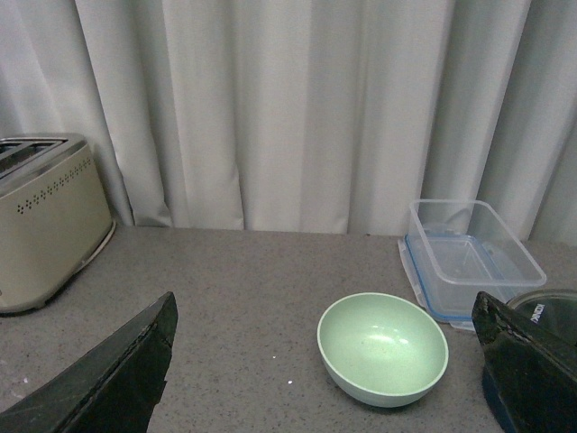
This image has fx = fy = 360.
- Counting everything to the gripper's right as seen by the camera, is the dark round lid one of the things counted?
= yes
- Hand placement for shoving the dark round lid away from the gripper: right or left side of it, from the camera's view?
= left
